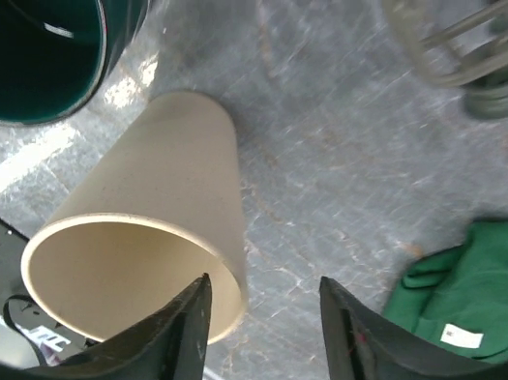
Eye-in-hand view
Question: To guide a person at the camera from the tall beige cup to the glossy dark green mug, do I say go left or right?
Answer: left

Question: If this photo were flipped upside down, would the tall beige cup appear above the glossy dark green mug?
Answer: yes

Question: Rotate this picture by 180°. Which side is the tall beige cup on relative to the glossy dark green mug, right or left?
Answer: left

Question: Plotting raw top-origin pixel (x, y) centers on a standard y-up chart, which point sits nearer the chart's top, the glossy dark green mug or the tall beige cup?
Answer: the tall beige cup

